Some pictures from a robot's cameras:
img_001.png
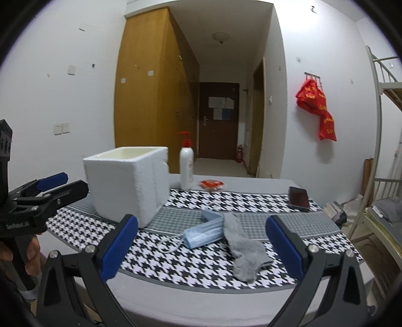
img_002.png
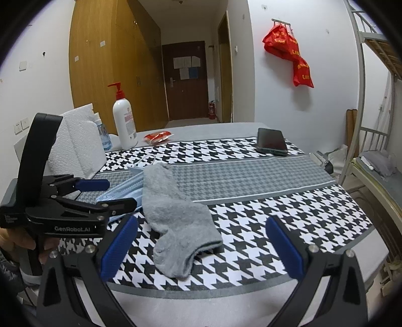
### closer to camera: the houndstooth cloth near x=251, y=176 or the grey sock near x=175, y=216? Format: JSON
{"result": "grey sock"}

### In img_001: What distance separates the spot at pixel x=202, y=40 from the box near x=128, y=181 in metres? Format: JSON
{"result_m": 3.002}

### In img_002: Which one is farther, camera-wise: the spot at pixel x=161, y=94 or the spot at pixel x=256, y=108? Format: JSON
{"result": "spot at pixel x=161, y=94"}

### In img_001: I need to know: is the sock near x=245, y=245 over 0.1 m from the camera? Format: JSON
{"result": true}

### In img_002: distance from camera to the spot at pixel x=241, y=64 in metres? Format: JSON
{"result_m": 1.304}

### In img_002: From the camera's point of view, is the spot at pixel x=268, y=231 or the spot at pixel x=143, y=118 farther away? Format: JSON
{"result": "spot at pixel x=143, y=118"}

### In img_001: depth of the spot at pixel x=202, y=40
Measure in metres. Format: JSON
{"result_m": 2.063}

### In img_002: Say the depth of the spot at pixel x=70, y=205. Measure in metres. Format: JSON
{"result_m": 0.104}

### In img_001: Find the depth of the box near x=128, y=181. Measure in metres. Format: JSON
{"result_m": 0.286}

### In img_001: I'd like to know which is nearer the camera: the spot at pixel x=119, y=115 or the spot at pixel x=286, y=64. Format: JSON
{"result": "spot at pixel x=286, y=64"}

